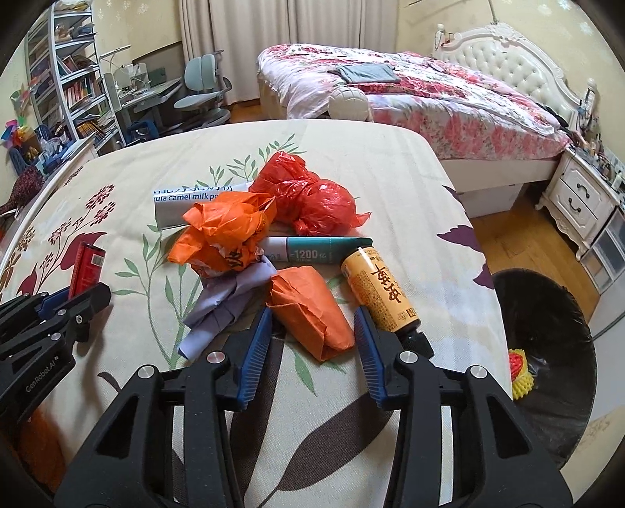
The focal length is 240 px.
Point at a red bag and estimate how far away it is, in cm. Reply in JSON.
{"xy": [317, 207], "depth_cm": 14.4}
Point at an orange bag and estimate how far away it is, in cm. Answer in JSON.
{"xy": [224, 231], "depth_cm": 10.1}
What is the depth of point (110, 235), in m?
0.18
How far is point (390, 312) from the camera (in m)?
0.11
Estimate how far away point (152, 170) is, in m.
0.25
